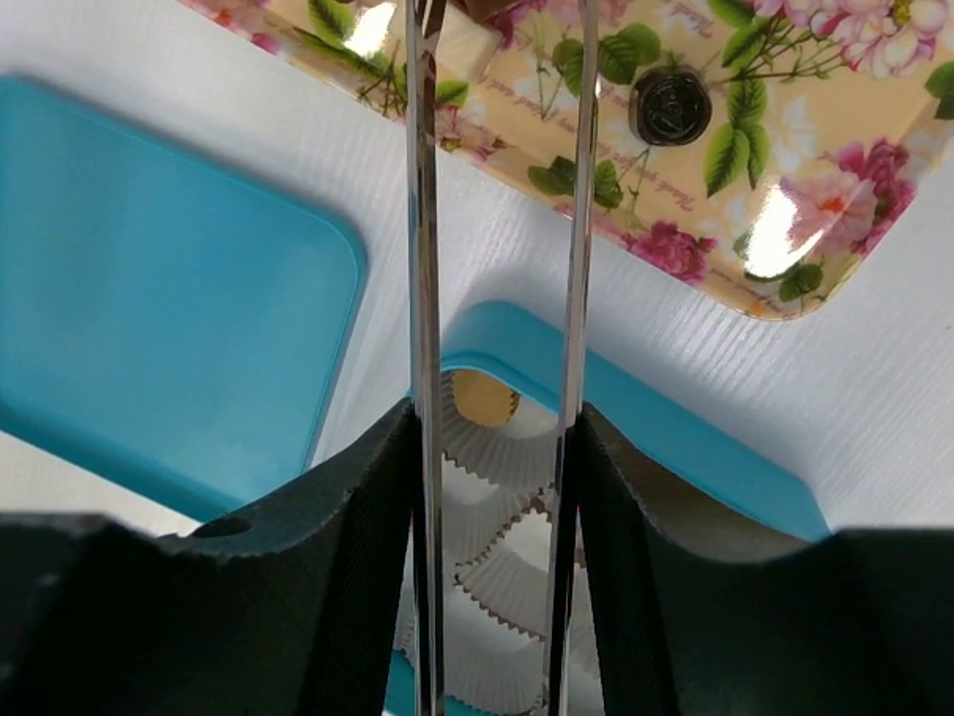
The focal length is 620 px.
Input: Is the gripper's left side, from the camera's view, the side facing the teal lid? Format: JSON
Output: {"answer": "yes"}
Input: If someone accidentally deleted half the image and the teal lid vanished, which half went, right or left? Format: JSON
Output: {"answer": "left"}
